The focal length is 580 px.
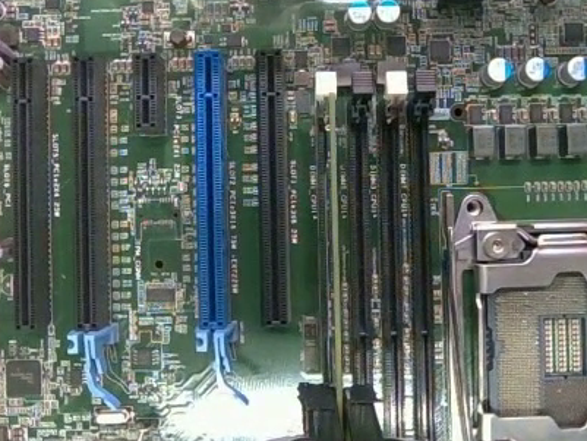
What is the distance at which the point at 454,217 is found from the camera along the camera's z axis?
0.632 feet

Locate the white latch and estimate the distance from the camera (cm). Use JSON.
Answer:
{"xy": [325, 84], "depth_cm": 17.6}

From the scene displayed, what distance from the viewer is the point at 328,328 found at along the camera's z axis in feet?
0.640

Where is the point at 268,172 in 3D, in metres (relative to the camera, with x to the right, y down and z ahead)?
(-0.008, -0.016, 0.194)

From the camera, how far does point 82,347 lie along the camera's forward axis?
0.615ft

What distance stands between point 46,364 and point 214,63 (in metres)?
0.117

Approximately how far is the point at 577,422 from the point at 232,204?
0.136 meters

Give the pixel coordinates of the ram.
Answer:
(335, 273)

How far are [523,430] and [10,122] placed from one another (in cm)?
19.9

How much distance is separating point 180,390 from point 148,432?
0.059 ft

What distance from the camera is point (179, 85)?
19.6cm

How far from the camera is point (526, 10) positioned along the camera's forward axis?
0.626 feet

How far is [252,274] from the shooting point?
0.197 m

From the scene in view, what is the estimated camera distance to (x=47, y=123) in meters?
0.198

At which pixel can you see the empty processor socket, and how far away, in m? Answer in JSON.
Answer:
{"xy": [567, 345], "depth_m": 0.190}

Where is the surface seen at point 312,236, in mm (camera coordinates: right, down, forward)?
(7, 5, 196)

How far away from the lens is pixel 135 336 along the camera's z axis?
0.199 m
